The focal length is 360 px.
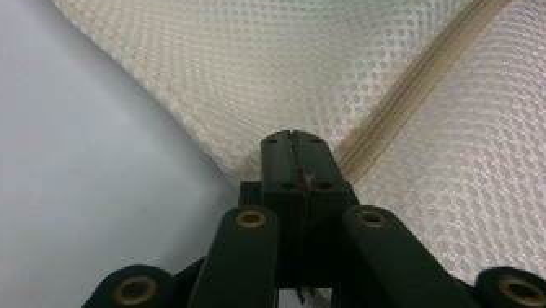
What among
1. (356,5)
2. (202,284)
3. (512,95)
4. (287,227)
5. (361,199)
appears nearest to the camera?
(202,284)

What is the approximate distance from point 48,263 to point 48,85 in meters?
0.07

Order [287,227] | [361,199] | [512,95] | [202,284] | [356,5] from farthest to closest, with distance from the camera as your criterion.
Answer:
[356,5]
[512,95]
[361,199]
[287,227]
[202,284]

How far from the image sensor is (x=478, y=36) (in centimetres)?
13.9

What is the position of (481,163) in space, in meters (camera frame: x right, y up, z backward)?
(0.060, -0.003, -0.105)

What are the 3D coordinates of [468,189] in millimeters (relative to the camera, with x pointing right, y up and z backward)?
(55, -10, -101)

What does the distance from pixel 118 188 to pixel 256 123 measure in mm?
50

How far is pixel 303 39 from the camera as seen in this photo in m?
0.14

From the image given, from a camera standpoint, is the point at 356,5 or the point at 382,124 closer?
the point at 382,124

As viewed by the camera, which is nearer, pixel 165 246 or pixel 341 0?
pixel 165 246

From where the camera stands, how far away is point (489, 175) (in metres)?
0.10

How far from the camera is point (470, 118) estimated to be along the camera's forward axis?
0.369 ft

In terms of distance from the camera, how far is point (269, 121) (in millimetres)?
113

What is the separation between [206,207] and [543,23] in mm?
152

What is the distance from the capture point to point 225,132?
106mm

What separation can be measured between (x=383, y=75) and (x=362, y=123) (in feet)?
0.07

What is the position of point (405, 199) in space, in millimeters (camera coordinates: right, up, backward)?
(36, -13, -99)

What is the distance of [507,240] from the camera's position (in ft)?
0.32

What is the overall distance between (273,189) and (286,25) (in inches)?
3.84

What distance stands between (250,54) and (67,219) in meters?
0.09

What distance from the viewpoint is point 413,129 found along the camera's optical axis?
0.365 feet

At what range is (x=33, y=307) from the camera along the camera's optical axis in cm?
9.5
